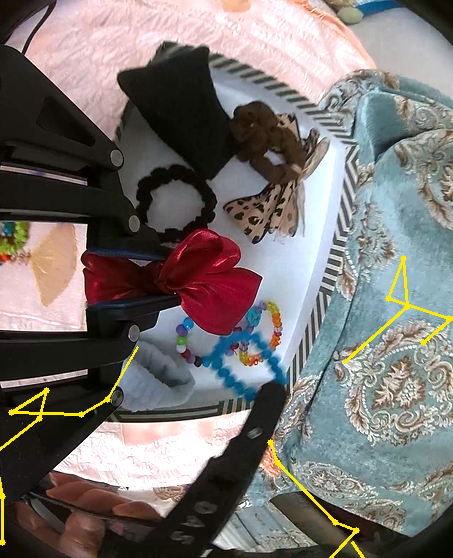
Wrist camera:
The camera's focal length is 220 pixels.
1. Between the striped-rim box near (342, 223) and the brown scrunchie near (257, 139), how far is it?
0.132 metres
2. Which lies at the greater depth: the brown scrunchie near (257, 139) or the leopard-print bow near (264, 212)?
the leopard-print bow
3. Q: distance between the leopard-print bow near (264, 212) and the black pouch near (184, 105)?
0.103 metres
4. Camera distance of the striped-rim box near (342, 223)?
0.205 metres
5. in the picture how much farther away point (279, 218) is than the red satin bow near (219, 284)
0.041 metres
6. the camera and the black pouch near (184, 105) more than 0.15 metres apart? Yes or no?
no
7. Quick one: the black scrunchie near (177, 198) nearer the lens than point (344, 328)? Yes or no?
yes
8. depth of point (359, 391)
0.247 metres
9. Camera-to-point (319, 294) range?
0.228 metres
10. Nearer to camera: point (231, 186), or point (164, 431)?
point (231, 186)
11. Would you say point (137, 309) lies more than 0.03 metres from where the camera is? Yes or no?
yes
